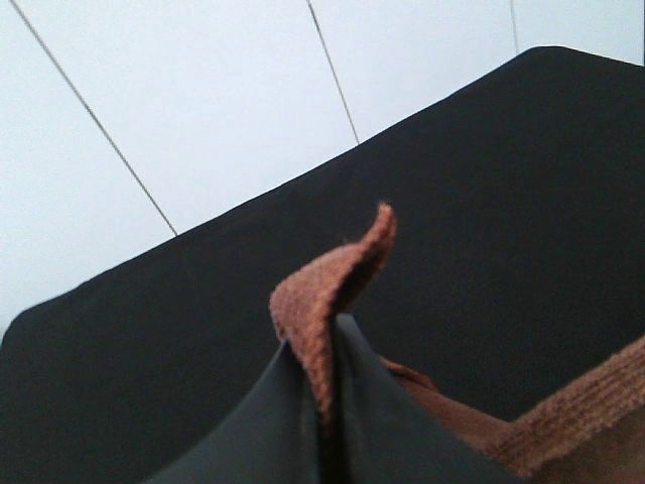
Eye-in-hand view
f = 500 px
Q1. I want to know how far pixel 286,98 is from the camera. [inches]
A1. 34.9 inches from the camera.

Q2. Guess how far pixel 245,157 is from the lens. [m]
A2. Around 0.910 metres.

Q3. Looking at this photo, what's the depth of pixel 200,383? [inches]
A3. It's roughly 25.4 inches from the lens.

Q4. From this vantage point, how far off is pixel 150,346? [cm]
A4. Depth: 73.5 centimetres.

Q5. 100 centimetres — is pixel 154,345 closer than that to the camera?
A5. yep

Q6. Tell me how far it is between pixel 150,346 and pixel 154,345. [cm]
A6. approx 0.7 centimetres

